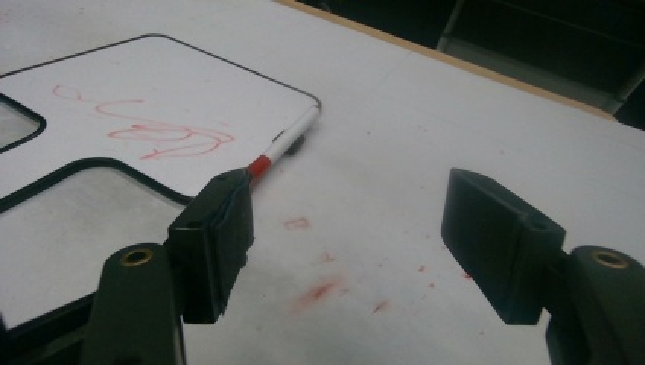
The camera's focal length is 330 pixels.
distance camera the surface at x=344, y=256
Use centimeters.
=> 18.5 cm from the camera.
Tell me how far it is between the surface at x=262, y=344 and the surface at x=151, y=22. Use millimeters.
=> Approximately 375 mm.
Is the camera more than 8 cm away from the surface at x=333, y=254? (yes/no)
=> yes
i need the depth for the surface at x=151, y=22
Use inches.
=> 14.5 in from the camera.
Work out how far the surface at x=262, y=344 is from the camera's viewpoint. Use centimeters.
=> 14.4 cm from the camera.
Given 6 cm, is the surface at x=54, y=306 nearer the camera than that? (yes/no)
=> no
